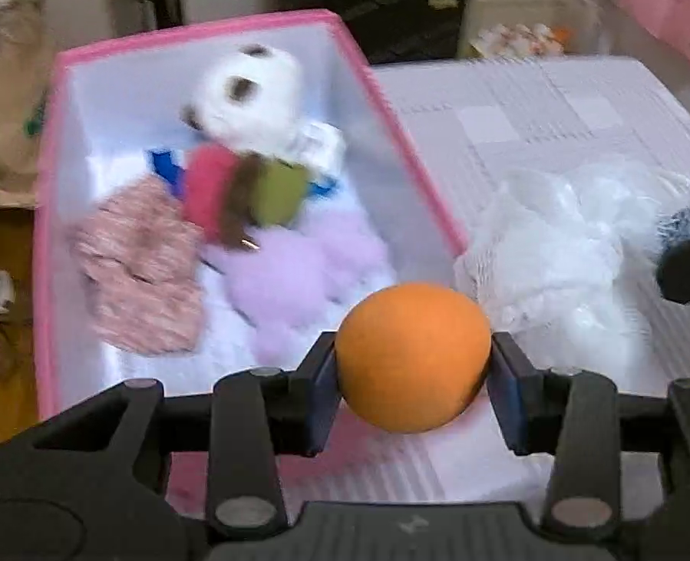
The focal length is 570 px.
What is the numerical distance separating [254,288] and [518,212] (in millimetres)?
208

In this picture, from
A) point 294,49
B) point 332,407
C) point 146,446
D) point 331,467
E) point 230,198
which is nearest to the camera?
point 146,446

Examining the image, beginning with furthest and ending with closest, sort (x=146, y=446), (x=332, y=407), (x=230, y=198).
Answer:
1. (x=230, y=198)
2. (x=332, y=407)
3. (x=146, y=446)

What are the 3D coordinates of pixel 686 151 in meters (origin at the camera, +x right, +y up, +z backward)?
(0.338, 0.122, -0.487)

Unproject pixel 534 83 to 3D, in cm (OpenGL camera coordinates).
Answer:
(18.9, 19.7, -53.0)

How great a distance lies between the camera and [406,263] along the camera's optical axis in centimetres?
35.1

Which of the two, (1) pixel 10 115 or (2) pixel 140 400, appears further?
(1) pixel 10 115

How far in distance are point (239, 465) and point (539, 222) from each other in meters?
0.118

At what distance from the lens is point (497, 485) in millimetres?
308

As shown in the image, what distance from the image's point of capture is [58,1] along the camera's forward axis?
3.476ft

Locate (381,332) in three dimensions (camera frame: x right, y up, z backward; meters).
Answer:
(0.009, -0.012, -0.135)

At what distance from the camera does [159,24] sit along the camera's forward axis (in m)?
1.276

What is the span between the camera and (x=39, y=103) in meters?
0.976

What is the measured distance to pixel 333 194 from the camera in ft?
1.374

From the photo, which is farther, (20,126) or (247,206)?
(20,126)

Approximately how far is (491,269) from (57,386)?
0.620 ft

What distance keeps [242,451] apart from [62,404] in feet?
0.615

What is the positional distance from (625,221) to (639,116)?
0.442 meters

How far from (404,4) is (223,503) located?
102.4 centimetres

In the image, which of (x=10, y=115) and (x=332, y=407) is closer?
(x=332, y=407)

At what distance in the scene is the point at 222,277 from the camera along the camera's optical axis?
379mm

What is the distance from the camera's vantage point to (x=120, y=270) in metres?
0.328

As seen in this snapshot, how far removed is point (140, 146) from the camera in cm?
42.7
